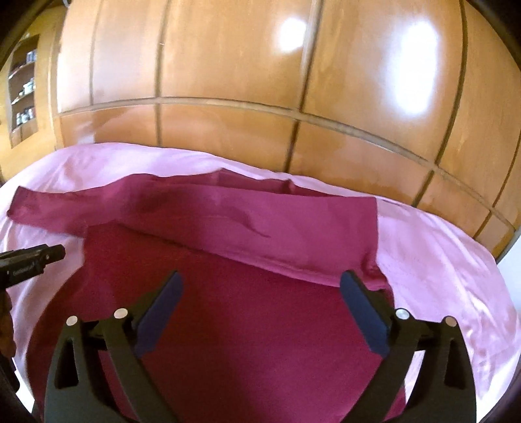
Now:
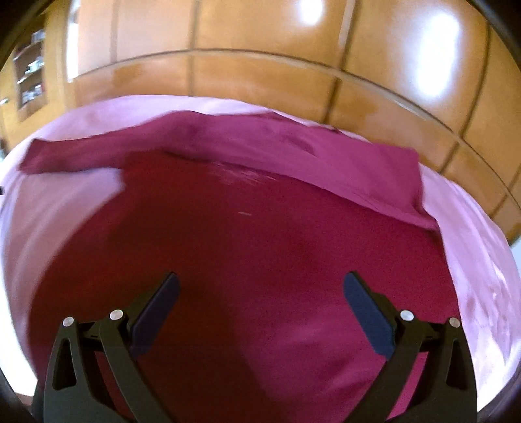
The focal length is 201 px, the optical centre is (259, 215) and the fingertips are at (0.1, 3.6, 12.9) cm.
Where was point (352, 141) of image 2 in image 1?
[297, 199]
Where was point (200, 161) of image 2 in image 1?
[149, 236]
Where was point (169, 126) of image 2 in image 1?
[126, 193]
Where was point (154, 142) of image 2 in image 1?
[111, 213]
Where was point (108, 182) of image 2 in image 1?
[74, 251]
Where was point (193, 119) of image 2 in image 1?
[147, 185]
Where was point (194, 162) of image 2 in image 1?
[145, 237]
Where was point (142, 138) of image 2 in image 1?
[102, 206]
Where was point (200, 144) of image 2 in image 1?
[149, 215]
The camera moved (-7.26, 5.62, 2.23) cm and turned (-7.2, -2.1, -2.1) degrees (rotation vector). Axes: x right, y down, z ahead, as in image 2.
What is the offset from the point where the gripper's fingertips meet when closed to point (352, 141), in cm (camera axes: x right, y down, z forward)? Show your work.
In image 1: (297, 199)
Lens distortion: too large to triangulate
Estimated depth ≈ 26.7 cm
Right of the camera ≈ 14.2 cm
Down from the camera ≈ -11.4 cm
Offset = (right, down, depth) - fingertips = (14.2, -11.4, 26.7) - (0.1, 3.6, 12.9) = (14.1, -15.0, 13.8) cm
Between the fingers? no
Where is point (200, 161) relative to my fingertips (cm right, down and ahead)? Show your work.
In image 1: (149, 236)
Lens distortion: too large to triangulate
Estimated depth ≈ 23.1 cm
Right of the camera ≈ -7.2 cm
Down from the camera ≈ -6.7 cm
Offset = (right, down, depth) - fingertips = (-7.2, -6.7, 23.1) - (0.1, 3.6, 12.9) = (-7.3, -10.3, 10.2) cm
Between the fingers? no
